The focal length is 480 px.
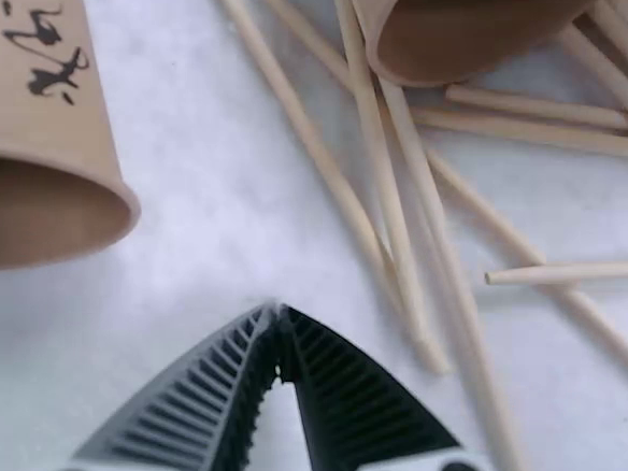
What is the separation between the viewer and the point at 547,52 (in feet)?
0.474

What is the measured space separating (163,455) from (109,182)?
2.09 inches

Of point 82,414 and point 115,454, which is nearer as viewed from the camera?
point 115,454

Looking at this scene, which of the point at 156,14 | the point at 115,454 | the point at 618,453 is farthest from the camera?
the point at 156,14

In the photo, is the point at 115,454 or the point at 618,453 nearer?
the point at 115,454

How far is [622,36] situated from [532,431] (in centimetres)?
11.3

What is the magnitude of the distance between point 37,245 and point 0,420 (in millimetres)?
50

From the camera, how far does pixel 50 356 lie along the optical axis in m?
0.136

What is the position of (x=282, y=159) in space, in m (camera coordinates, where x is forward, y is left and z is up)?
(0.143, 0.009, 0.022)

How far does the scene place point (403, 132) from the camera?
0.448ft

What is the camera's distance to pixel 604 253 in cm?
13.5

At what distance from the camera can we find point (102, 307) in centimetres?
13.8

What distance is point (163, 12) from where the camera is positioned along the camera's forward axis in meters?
0.152

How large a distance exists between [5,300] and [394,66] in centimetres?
12.7

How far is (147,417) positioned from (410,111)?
105 millimetres

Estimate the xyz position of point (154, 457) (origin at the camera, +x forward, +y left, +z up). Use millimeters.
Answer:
(80, 26, -36)

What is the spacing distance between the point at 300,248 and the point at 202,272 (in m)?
0.029

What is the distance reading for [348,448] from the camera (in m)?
0.083

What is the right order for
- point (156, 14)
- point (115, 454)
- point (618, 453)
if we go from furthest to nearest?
point (156, 14)
point (618, 453)
point (115, 454)

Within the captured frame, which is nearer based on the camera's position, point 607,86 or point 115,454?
point 115,454

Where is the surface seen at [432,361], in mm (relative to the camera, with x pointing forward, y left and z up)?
(131, -32, -34)

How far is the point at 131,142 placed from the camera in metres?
0.145

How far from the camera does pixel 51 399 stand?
0.442ft
